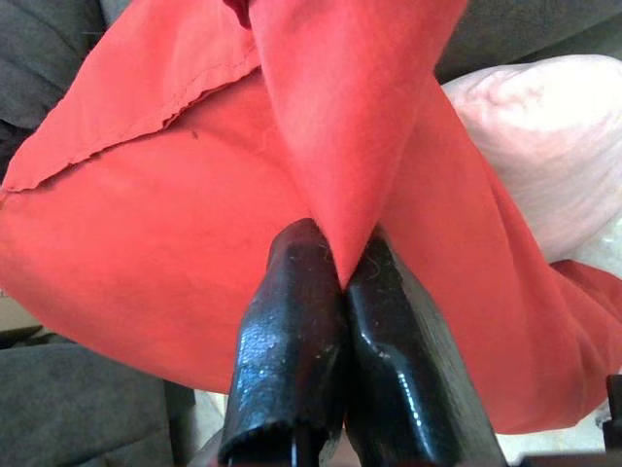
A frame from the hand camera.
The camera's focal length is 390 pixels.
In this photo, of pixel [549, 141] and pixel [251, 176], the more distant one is pixel [549, 141].
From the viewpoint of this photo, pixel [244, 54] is 11.4 centimetres away.
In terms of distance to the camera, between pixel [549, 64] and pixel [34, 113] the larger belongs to pixel [34, 113].
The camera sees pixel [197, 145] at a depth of 12.4 centimetres.
